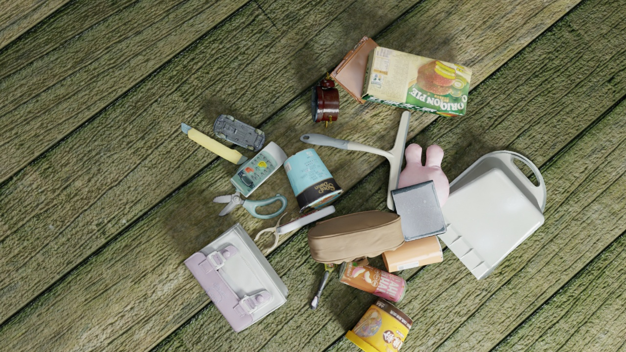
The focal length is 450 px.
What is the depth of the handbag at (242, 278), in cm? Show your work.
Edge pixels: (212, 241), (266, 316)
Actual size across the line of sight ≈ 19.9 cm
Size in pixels = √((266 − 212)² + (316 − 241)²) = 92 px
Distance from the camera = focal length × actual size / size in pixels = 450 × 19.9 / 92 = 97.3 cm
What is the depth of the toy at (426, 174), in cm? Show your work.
Edge pixels: (439, 146), (440, 205)
Actual size across the line of sight ≈ 13.7 cm
Size in pixels = √((440 − 439)² + (205 − 146)²) = 59 px
Distance from the camera = focal length × actual size / size in pixels = 450 × 13.7 / 59 = 104.5 cm
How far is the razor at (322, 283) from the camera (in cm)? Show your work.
Edge pixels: (332, 263), (310, 308)
Actual size across the line of sight ≈ 11.4 cm
Size in pixels = √((332 − 310)² + (308 − 263)²) = 50 px
Distance from the camera = focal length × actual size / size in pixels = 450 × 11.4 / 50 = 102.6 cm
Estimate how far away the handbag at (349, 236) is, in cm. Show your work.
Edge pixels: (308, 245), (401, 227)
Actual size across the line of sight ≈ 20.6 cm
Size in pixels = √((401 − 308)² + (245 − 227)²) = 95 px
Distance from the camera = focal length × actual size / size in pixels = 450 × 20.6 / 95 = 97.6 cm
